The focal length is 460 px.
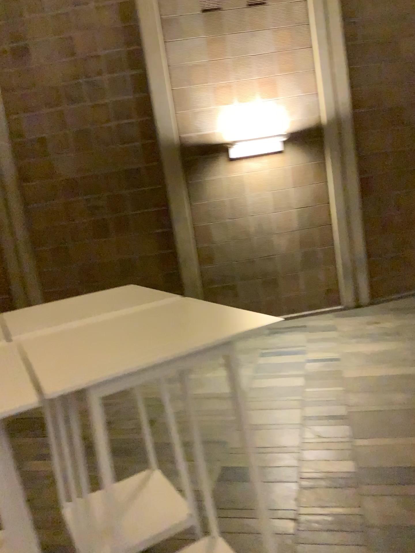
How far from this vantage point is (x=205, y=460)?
2650 mm

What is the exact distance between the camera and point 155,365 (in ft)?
3.49

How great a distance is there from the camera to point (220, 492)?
2381 millimetres

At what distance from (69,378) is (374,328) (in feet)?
13.9

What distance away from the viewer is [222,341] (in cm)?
113

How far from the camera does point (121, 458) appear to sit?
288 cm

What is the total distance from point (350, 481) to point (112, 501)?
1190 mm

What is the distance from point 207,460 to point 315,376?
4.50 ft

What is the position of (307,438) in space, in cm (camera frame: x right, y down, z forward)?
(61, 102, 278)

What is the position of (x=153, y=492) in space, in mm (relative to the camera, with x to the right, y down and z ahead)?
(-228, 954, 1971)

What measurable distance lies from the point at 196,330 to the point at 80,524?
1250mm

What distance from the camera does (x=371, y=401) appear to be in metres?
3.13

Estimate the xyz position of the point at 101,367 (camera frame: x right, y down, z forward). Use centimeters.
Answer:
(-24, 22, 104)

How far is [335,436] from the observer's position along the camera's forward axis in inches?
109

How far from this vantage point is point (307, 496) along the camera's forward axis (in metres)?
2.26

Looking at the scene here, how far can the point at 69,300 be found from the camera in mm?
1883

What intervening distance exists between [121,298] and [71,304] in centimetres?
19

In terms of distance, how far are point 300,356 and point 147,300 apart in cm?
283
